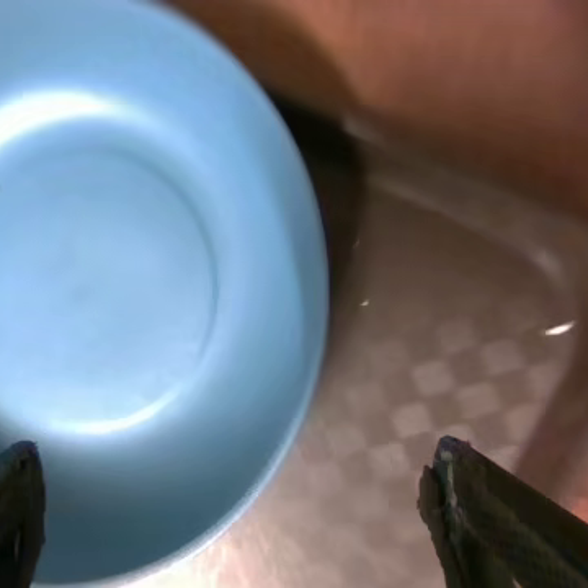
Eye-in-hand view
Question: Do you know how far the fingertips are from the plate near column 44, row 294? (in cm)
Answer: 15.2

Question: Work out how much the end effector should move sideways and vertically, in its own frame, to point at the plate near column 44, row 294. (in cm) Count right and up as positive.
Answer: -7.7, -2.2

